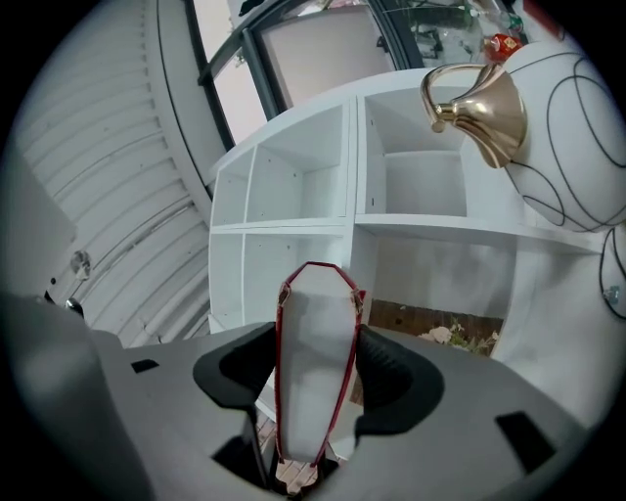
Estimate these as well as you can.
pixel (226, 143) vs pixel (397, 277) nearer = Pixel (397, 277)
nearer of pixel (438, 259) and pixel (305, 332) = Pixel (305, 332)
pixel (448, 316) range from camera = 71.2 cm
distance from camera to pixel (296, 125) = 36.1 cm
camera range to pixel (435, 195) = 43.0 cm
